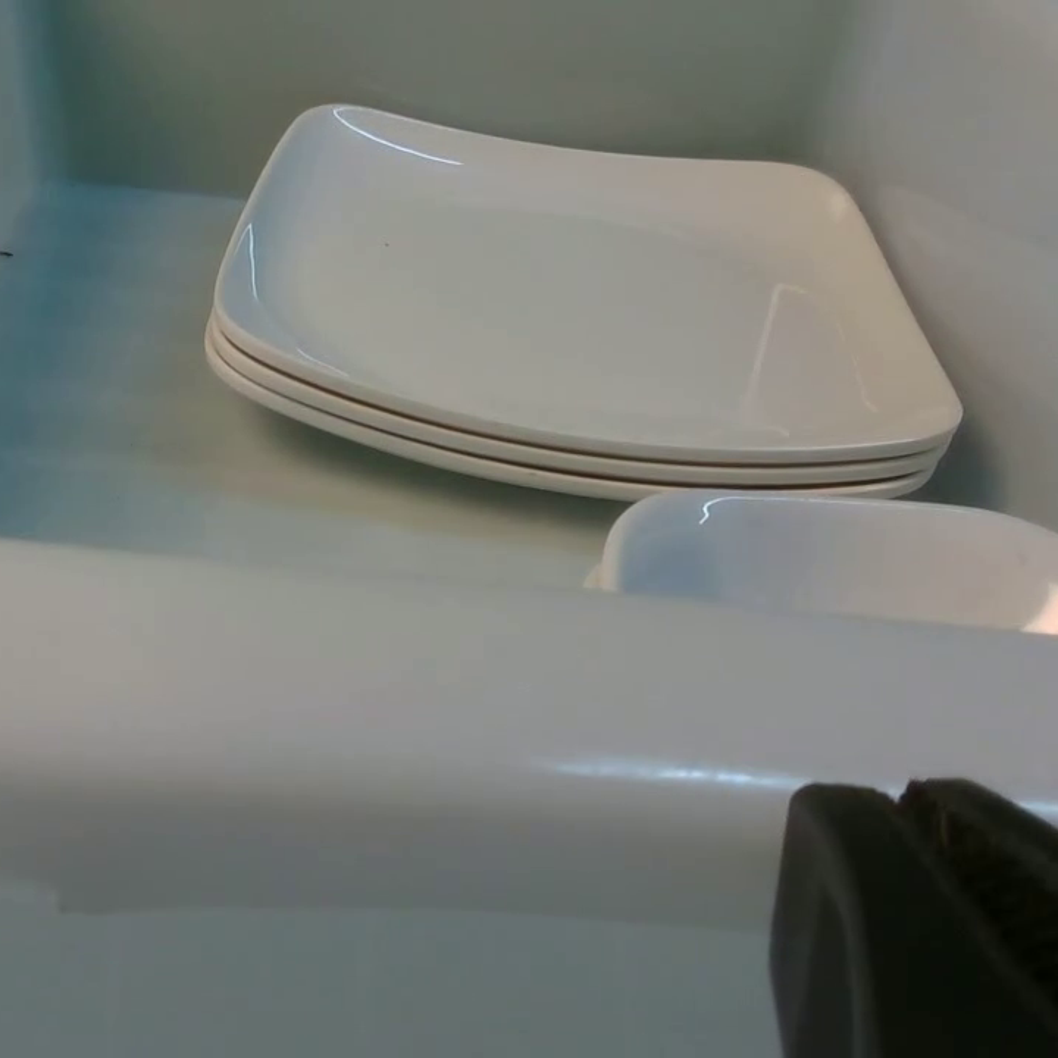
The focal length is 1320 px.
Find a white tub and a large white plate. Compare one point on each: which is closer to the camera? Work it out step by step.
White tub: at (329, 791), depth: about 12.2 cm
Large white plate: at (623, 306), depth: about 48.5 cm
Comparison: 12.2 < 48.5
Closer: white tub
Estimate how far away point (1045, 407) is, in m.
0.395
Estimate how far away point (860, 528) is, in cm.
31.6
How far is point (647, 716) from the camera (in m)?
0.126
